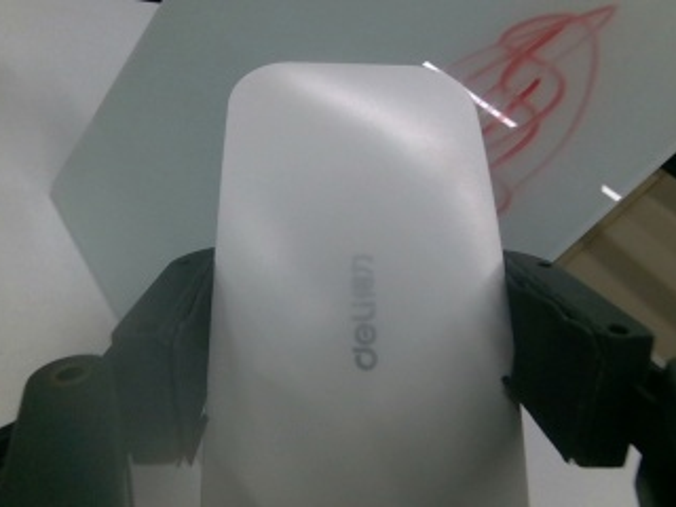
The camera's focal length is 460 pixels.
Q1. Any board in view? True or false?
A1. True.

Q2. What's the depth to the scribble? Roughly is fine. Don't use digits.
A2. Fifteen centimetres.

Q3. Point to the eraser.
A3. column 355, row 286

